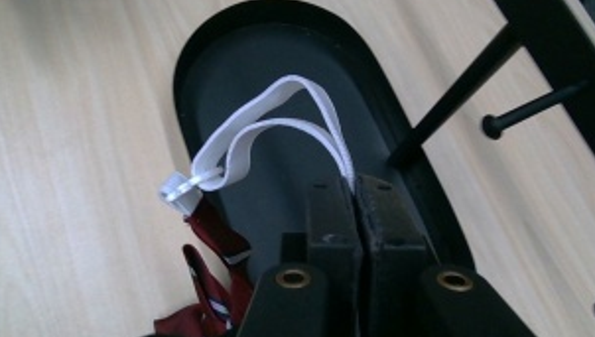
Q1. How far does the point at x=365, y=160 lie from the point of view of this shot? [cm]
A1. 32.9 centimeters from the camera.

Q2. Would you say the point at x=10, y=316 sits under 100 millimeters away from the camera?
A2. Nope

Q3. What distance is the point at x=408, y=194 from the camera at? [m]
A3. Its depth is about 0.324 meters.

